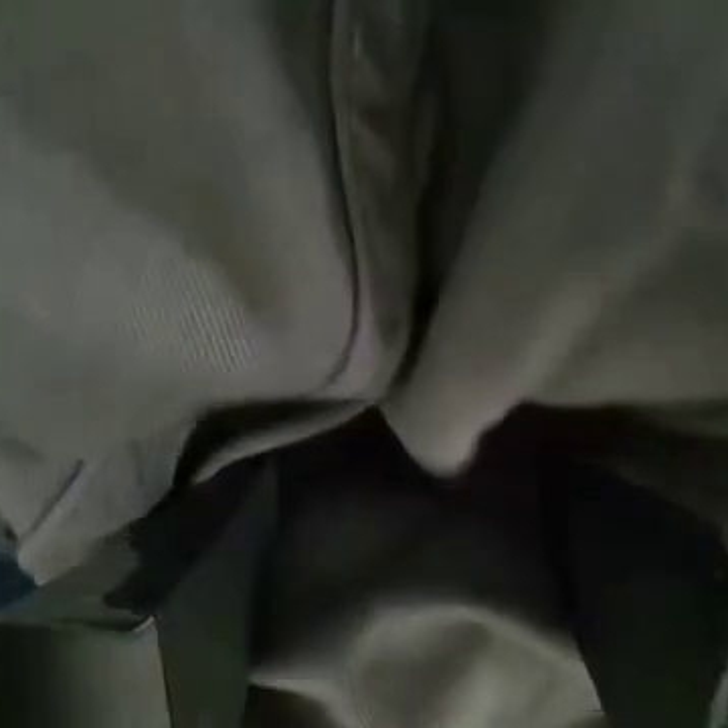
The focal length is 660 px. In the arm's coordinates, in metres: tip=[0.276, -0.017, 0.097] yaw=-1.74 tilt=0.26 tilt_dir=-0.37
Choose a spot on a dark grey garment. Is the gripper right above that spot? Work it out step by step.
Dark grey garment: at (401, 304)
Spot straight below the gripper: (408, 478)
Error right in the image: about -0.004 m
Error up in the image: about 0.030 m
Image right, in the arm's axes = (cos(yaw), sin(yaw)) = (cos(-1.74), sin(-1.74)) = (-0.168, -0.986)
Image up, in the arm's axes = (-sin(yaw), cos(yaw)) = (0.986, -0.168)
Move = error right * image right + error up * image up = -0.004 * (-0.168, -0.986) + 0.030 * (0.986, -0.168) = (0.030, -0.001) m
Target = tip + move = (0.276, -0.017) + (0.030, -0.001) = (0.306, -0.018) m
Distance to move = sqrt(0.030^2 + (-0.001)^2) = 0.030 m
Lined up (within 0.02 m)? 0.030 >= 0.02, so no
